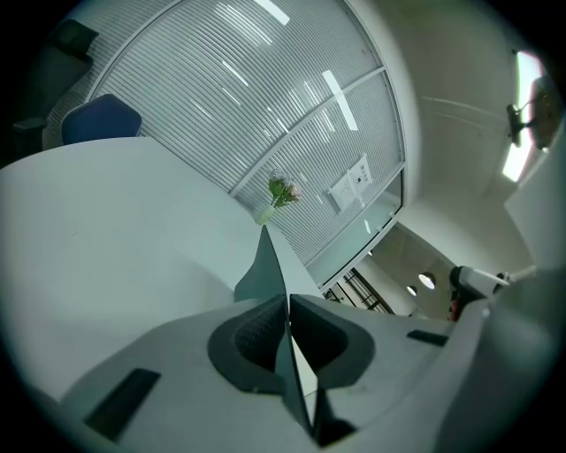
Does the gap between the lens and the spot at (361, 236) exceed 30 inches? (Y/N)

Y

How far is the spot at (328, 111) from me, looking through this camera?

Its depth is about 26.8 inches.

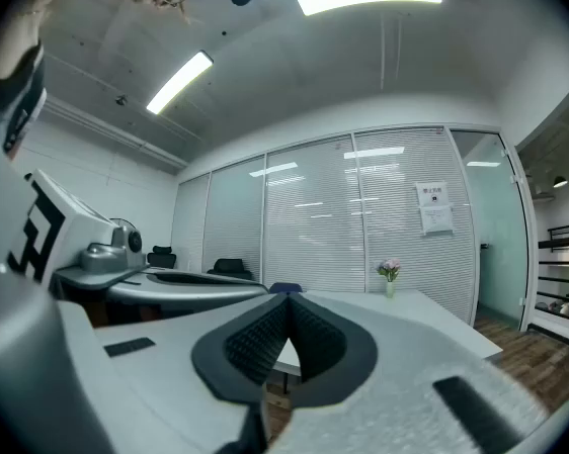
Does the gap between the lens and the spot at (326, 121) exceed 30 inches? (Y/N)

Y

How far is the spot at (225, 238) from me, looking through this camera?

Its depth is about 80.7 inches.

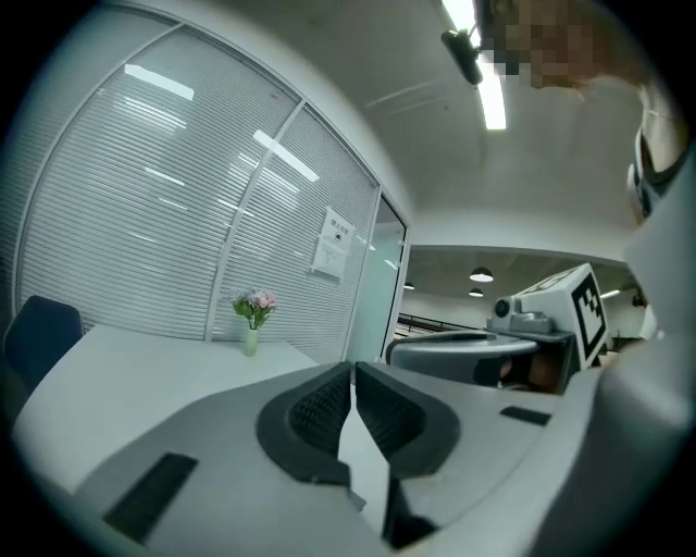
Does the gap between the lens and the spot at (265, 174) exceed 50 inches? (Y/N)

N

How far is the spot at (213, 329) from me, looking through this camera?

Its depth is about 25.7 inches.

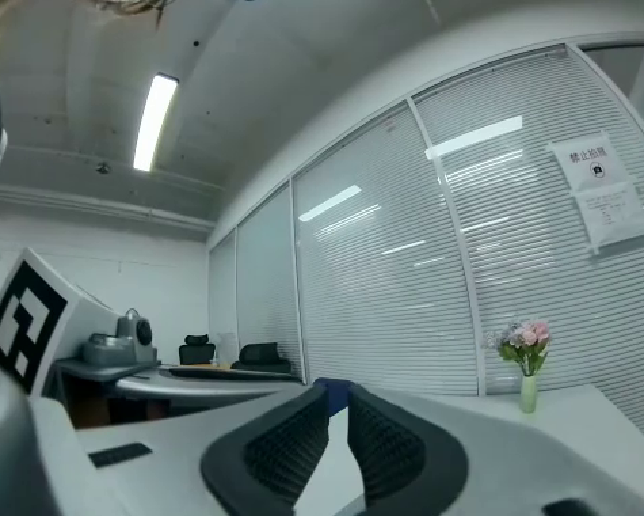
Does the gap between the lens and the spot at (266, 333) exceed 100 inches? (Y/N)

N

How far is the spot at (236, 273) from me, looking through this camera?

Its depth is about 92.2 inches.

